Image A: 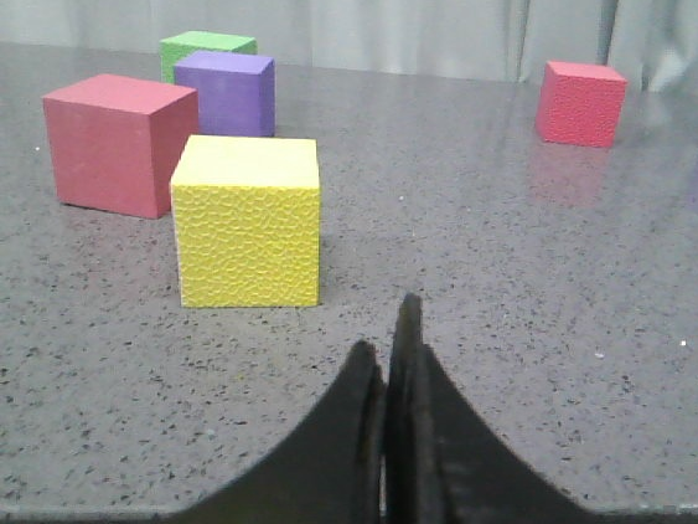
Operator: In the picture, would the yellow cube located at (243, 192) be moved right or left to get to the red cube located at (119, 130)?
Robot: Left
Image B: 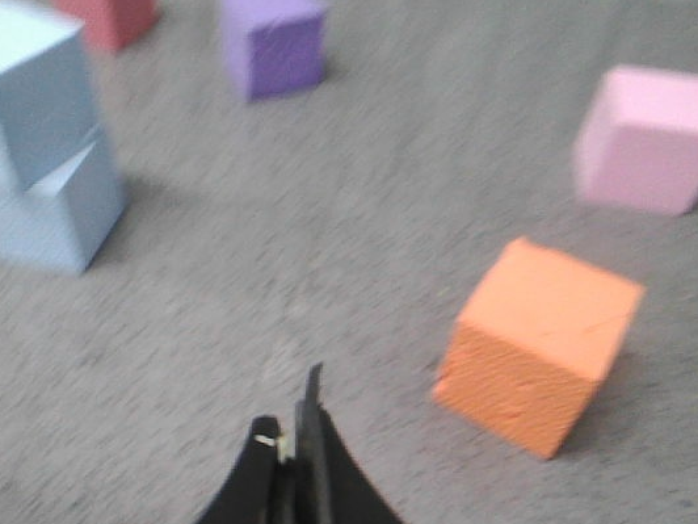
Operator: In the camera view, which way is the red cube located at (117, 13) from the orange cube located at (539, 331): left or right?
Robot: Left
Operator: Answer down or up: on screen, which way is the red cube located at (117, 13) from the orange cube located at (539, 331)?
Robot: Up
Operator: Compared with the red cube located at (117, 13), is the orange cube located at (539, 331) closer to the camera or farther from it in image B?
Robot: Closer
